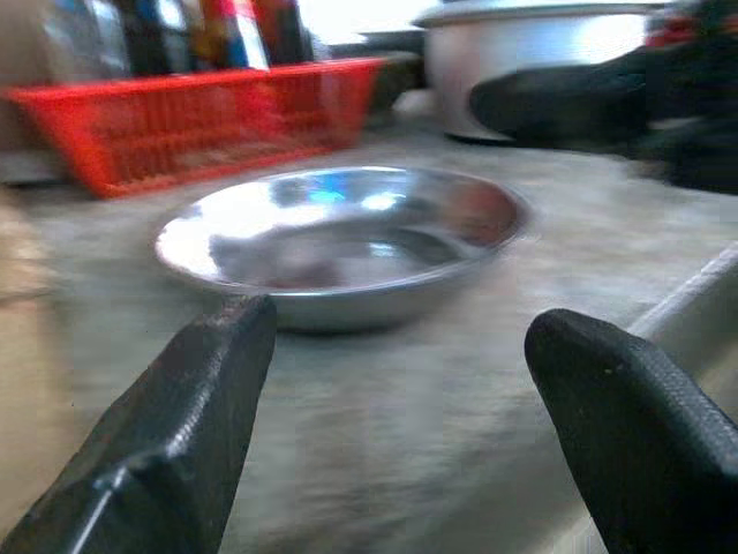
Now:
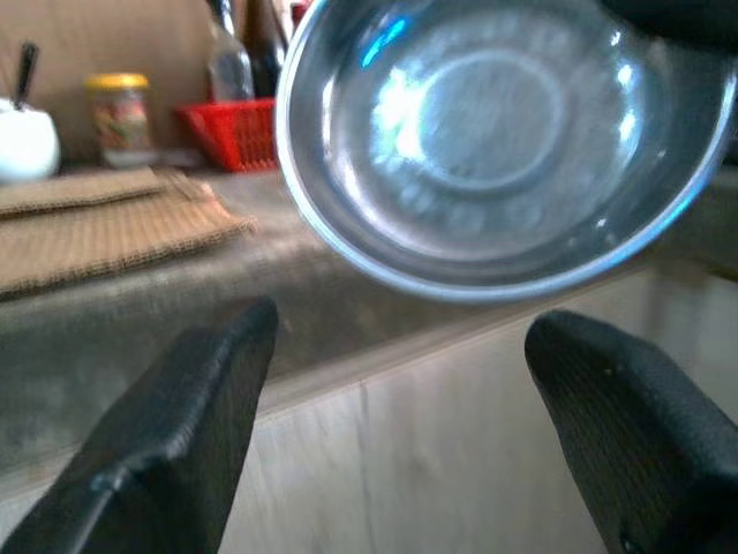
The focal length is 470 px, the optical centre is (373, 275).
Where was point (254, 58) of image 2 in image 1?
[127, 10]
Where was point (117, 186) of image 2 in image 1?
out of view
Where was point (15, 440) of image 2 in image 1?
out of view
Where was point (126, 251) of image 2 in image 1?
out of view
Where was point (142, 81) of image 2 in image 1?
out of view
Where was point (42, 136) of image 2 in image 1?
out of view
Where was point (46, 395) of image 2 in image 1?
out of view
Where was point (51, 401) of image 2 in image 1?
out of view
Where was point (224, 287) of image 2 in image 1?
out of view
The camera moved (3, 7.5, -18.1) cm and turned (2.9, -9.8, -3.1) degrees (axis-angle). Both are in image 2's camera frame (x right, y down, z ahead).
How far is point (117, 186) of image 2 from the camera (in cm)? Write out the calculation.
Match in image 1: out of view, so can't triangulate
Depth by eye ≈ 47.4 cm
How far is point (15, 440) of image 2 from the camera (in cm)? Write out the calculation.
Match in image 1: out of view, so can't triangulate
Depth by eye ≈ 23.4 cm
